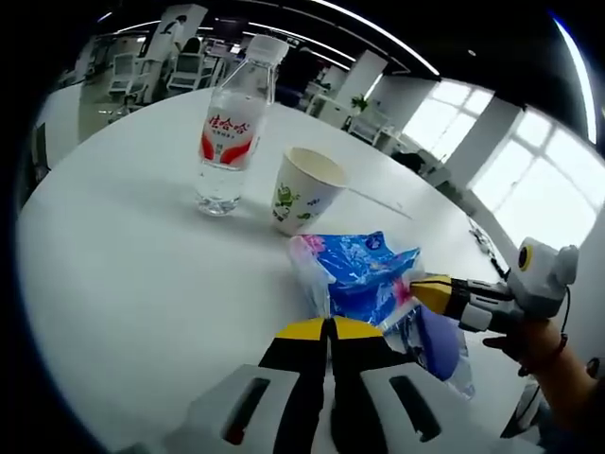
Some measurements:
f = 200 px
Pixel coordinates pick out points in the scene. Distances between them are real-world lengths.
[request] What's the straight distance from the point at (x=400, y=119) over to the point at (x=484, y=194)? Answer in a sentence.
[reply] Measured in 3D, the distance from the point at (x=400, y=119) to the point at (x=484, y=194) is 2.93m.
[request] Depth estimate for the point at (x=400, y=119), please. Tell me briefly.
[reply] The point at (x=400, y=119) lies at roughly 3.91m from the camera.
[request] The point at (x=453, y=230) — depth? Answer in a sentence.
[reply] The distance from the camera to the point at (x=453, y=230) comes out to 0.64m.
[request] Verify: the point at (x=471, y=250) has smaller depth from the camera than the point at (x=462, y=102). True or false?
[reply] True.
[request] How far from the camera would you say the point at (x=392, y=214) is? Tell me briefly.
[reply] The camera is separated from the point at (x=392, y=214) by 0.42m.
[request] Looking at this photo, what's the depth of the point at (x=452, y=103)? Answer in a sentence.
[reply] The distance between the lens and the point at (x=452, y=103) is 2.59m.
